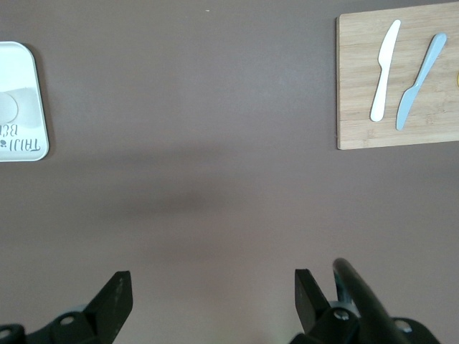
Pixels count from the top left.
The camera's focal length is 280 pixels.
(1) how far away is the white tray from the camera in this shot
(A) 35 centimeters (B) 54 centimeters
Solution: (B) 54 centimeters
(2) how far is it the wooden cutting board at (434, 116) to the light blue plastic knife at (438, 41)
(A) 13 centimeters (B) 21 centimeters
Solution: (A) 13 centimeters
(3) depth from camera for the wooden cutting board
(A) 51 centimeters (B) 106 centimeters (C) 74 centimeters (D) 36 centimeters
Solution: (A) 51 centimeters
